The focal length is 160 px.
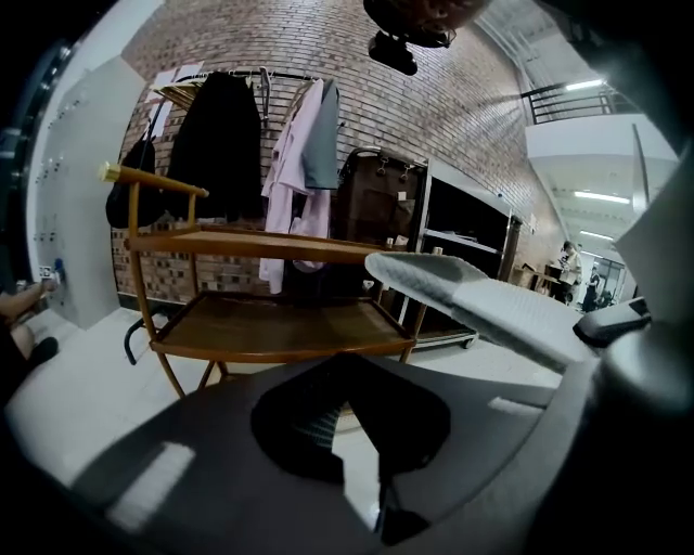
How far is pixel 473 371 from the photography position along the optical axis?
826mm

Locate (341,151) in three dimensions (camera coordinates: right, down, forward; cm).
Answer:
(-3.7, -77.2, 87.7)

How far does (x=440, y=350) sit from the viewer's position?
40.87 inches

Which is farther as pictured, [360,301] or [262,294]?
[360,301]

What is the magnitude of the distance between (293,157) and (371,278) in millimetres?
525

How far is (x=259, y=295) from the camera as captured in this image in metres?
0.51

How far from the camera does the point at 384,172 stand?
57.8cm

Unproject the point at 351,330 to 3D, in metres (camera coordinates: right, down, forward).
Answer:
(0.014, 0.154, 0.441)

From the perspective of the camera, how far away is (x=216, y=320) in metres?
0.36

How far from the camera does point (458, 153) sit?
1089mm

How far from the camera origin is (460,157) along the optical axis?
1.11m

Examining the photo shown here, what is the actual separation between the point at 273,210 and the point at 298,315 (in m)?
0.43

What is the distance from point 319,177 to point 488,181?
1893 millimetres

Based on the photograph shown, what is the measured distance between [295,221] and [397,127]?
1.05 metres

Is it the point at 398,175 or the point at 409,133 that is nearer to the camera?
the point at 398,175

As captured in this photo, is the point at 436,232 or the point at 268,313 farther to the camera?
the point at 436,232

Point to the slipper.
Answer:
[488,298]

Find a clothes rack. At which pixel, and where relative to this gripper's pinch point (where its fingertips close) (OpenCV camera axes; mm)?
(260,140), offset (-513, -844, 621)

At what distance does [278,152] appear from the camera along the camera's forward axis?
726 millimetres
